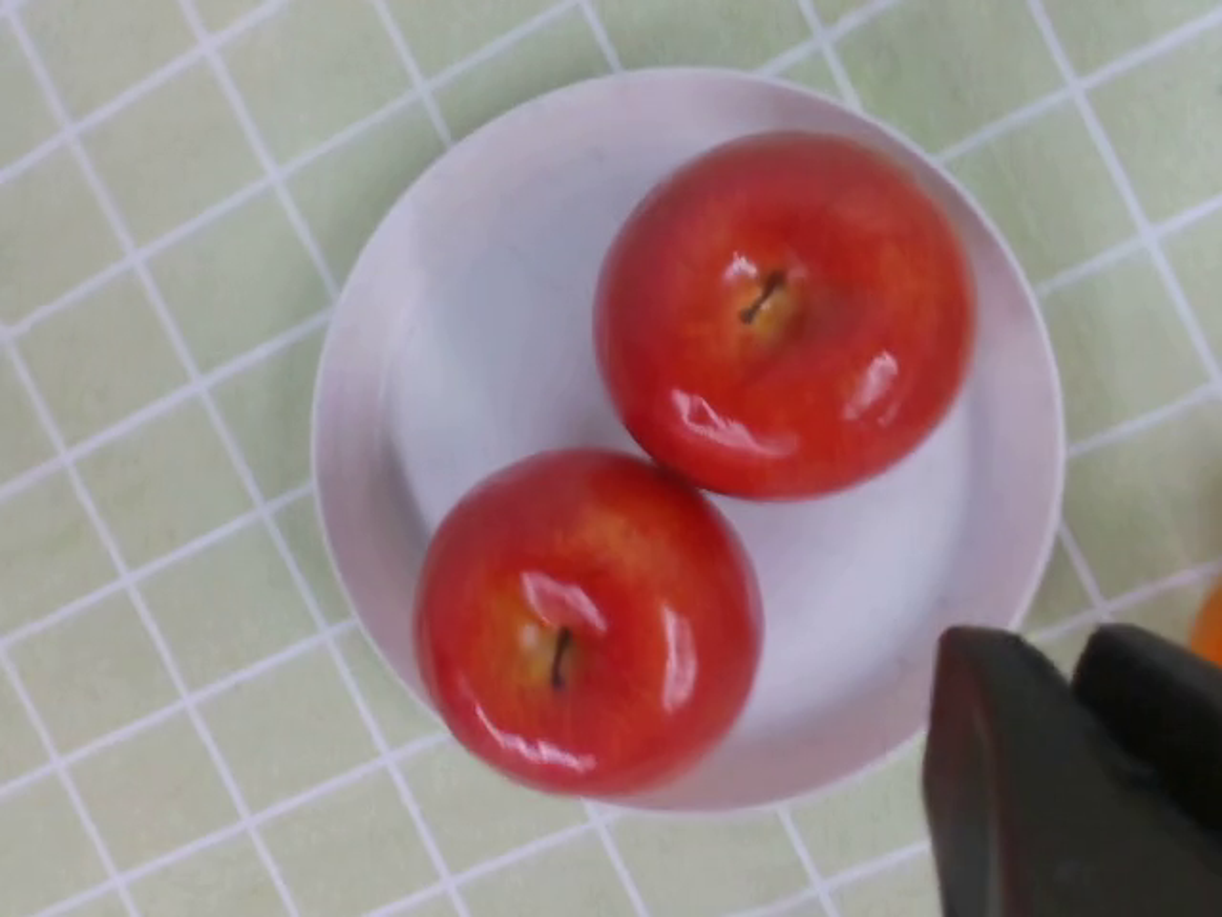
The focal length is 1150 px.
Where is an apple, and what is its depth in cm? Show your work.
Location: (787, 300)
Endpoints: (596, 315), (974, 315)
Size in the image = 974 - 596 = 378 px
True size ≈ 7.8 cm
Depth = focal length * true size / size in the image = 1150 * 7.8 / 378 = 23.7 cm
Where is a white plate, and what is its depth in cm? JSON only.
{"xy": [461, 348], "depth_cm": 31.7}
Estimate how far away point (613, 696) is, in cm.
24.3
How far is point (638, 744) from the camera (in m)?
0.248
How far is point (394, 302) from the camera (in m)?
0.311
